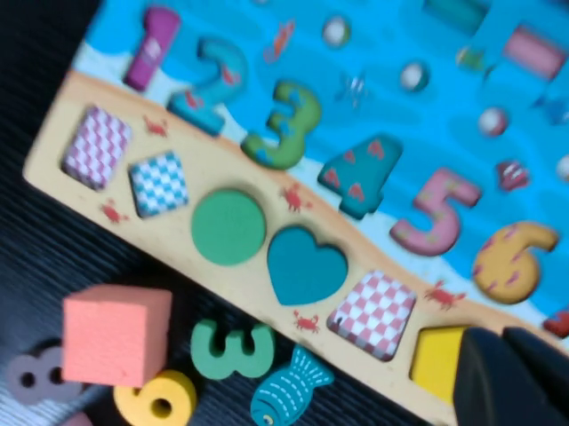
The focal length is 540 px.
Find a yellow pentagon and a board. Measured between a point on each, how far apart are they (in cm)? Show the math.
Yellow pentagon: at (436, 358), depth ≈ 23.9 cm
Board: at (391, 115), depth ≈ 24.0 cm
Offset across the image ≈ 11.0 cm
Depth offset = 24.0 - 23.9 = 0.1 cm
Straight-line distance = √(offset across the image² + depth offset²) = √(11.0² + 0.1²) = 11.0 cm
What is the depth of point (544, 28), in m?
0.23
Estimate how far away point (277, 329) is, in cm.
25.3
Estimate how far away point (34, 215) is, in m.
0.26
